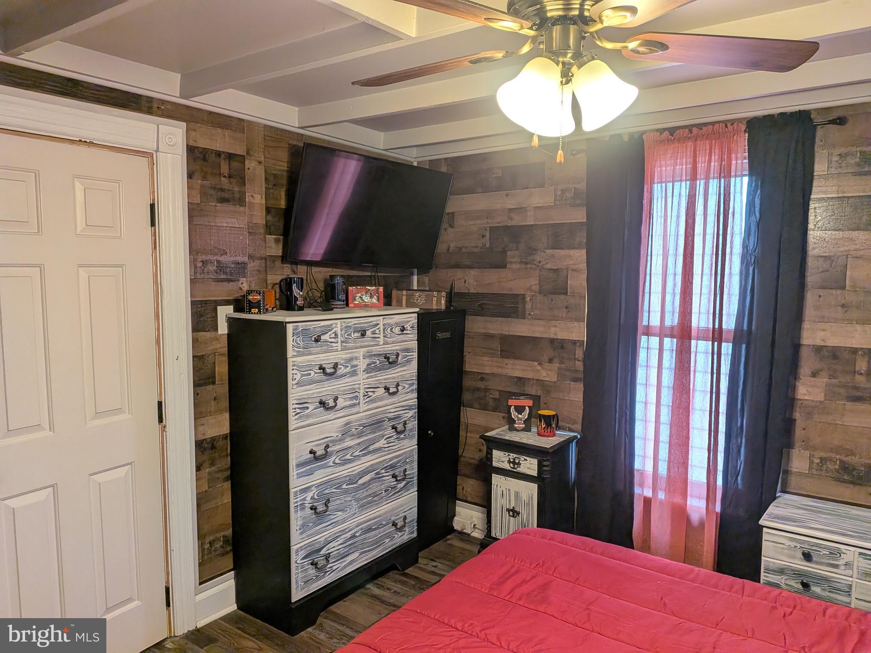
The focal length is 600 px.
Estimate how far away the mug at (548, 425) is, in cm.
311.7
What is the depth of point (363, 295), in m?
3.140
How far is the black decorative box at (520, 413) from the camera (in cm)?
322.3
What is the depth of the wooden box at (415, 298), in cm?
344.8
